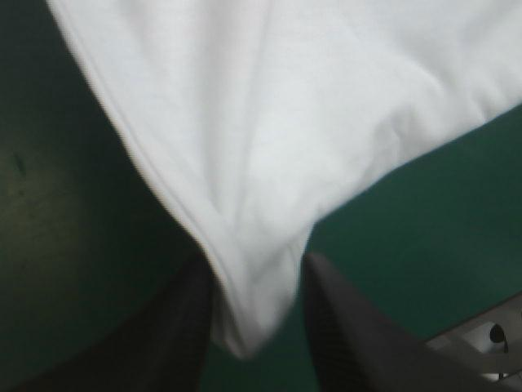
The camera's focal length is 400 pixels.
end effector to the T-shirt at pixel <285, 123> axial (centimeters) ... 7.0
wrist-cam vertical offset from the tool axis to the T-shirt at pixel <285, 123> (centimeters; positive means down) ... -3.1
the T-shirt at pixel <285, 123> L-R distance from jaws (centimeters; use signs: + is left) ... -1.1
